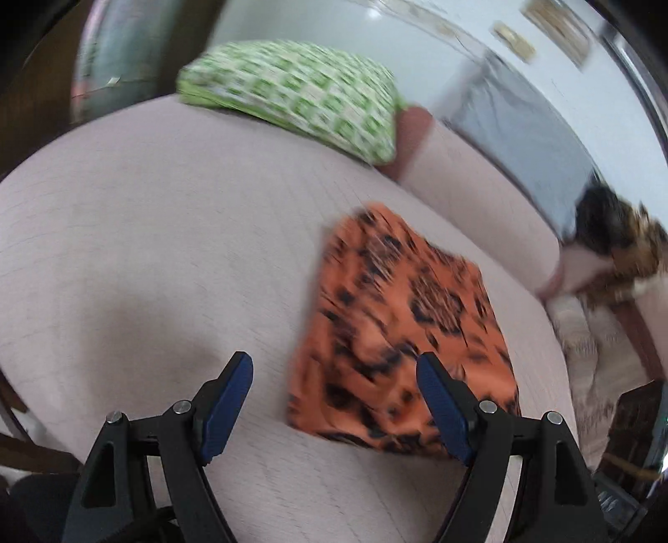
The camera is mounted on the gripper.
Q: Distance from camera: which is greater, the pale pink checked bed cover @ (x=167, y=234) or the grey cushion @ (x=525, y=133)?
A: the grey cushion
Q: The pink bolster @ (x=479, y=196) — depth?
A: 58.9 cm
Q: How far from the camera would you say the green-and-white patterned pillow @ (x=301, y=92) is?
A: 39.4 cm
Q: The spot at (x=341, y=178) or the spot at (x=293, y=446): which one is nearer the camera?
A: the spot at (x=293, y=446)
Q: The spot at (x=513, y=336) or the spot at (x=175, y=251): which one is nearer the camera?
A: the spot at (x=175, y=251)
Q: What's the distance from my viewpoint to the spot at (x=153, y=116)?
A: 31.9 cm
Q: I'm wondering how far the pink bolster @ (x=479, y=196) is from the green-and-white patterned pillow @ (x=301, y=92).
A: 52.1 cm
